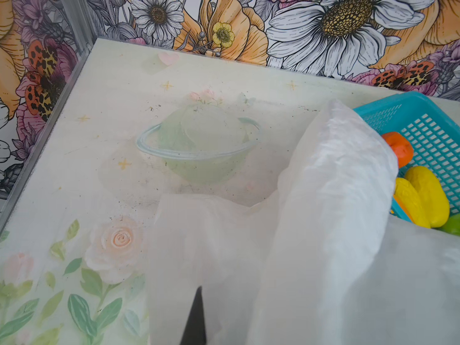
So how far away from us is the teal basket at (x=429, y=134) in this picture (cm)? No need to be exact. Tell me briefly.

The range from the camera to the teal basket at (x=429, y=134) is 44 cm.

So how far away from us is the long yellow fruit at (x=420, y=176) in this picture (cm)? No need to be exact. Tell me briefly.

The range from the camera to the long yellow fruit at (x=420, y=176) is 42 cm.

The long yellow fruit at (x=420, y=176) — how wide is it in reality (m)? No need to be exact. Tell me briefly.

Side to side, the width of the long yellow fruit at (x=420, y=176) is about 0.05 m.

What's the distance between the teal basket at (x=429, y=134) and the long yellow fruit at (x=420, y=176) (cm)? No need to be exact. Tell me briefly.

Straight-line distance, the teal basket at (x=429, y=134) to the long yellow fruit at (x=420, y=176): 9 cm.

